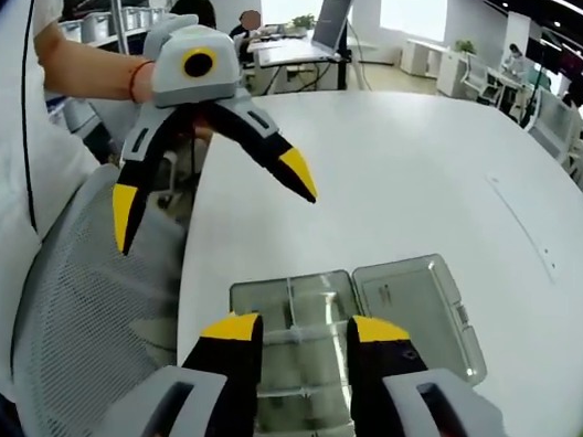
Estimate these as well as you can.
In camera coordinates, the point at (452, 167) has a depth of 38.2 cm.
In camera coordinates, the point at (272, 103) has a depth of 60.7 cm.
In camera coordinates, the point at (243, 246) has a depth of 29.4 cm.
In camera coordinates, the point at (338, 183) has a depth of 36.2 cm.
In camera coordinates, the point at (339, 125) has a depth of 49.5 cm.
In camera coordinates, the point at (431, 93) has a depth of 276.2 cm.
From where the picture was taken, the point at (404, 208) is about 31.9 cm away.
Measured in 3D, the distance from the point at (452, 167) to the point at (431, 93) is 351.7 cm.
